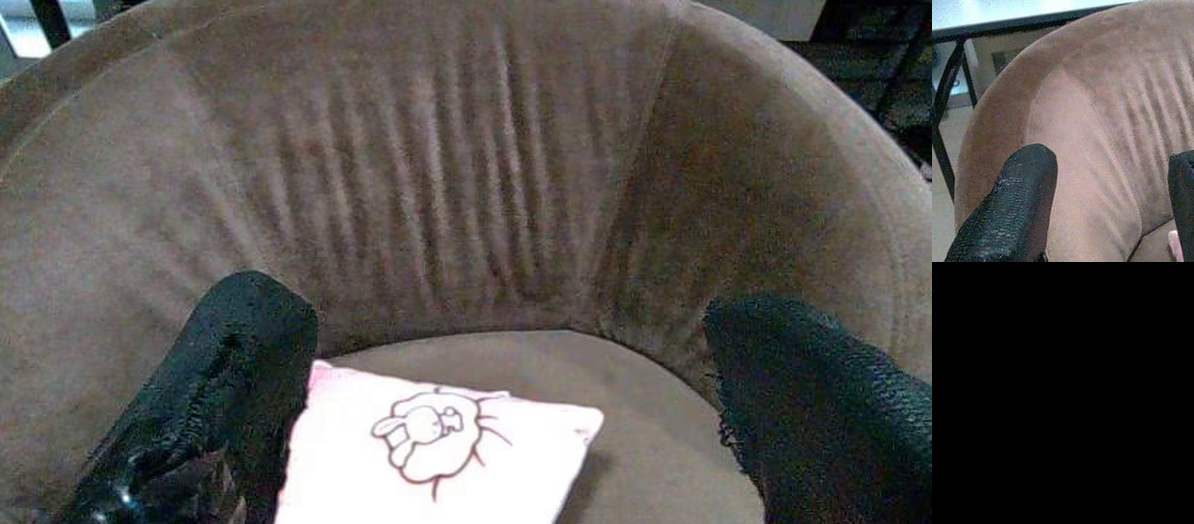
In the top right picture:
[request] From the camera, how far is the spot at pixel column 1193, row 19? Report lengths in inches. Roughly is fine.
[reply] 23 inches.
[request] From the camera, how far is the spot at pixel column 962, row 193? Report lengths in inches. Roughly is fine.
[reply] 15 inches.
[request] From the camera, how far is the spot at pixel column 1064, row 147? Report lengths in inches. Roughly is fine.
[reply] 17 inches.
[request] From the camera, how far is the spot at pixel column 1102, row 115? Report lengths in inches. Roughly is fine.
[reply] 20 inches.
